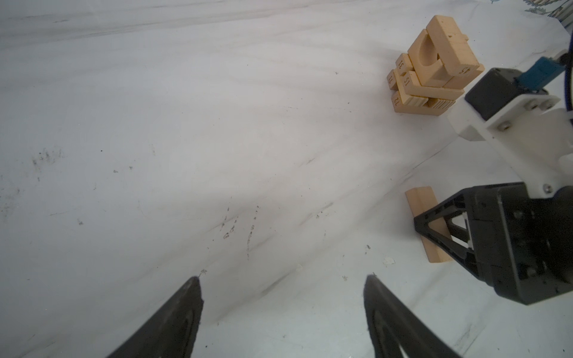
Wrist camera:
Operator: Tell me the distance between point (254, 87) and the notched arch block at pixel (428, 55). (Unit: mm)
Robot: 222 mm
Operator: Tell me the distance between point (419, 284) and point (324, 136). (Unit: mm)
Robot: 180 mm
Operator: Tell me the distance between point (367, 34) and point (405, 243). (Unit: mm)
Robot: 324 mm
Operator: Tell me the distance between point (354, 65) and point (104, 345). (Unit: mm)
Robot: 404 mm
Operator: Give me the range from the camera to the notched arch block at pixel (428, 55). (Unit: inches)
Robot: 9.9 in
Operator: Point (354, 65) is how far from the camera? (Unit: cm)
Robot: 31.4 cm
